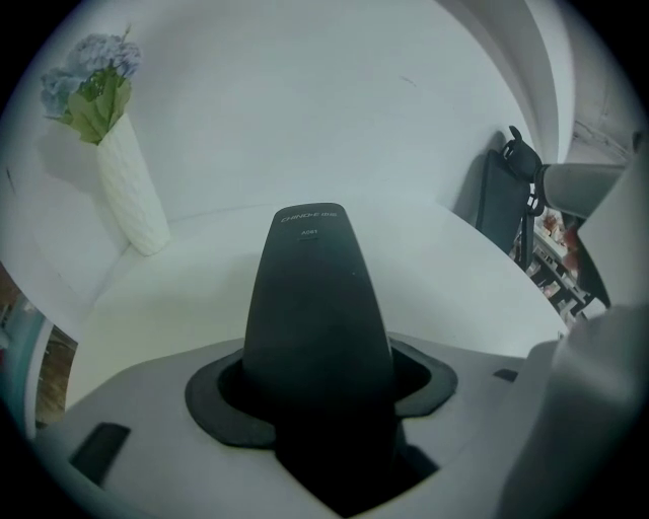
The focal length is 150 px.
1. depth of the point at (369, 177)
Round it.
32cm.
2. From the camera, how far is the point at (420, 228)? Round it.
28cm.
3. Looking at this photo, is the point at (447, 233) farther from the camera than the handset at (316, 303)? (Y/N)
Y.
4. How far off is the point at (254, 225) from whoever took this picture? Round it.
23cm.
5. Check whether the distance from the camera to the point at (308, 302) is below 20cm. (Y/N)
Y.
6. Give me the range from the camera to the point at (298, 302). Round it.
9cm.
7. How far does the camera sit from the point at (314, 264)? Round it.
10cm.
